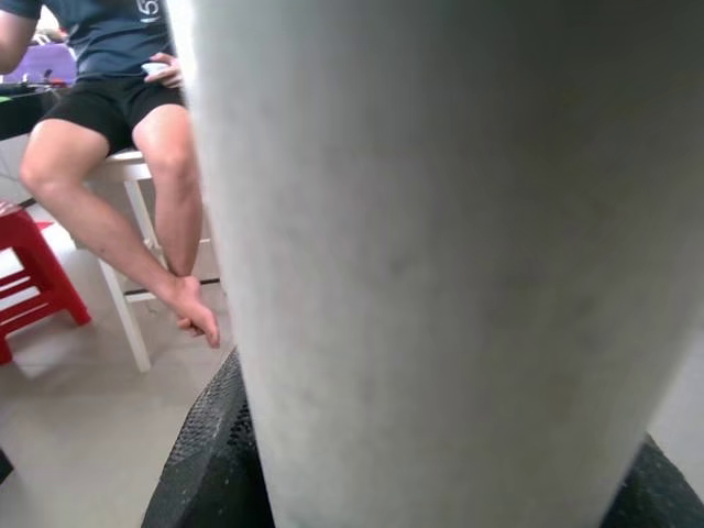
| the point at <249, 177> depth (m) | 0.053 |
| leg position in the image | <441, 265> |
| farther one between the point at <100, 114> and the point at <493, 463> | point at <100, 114> |
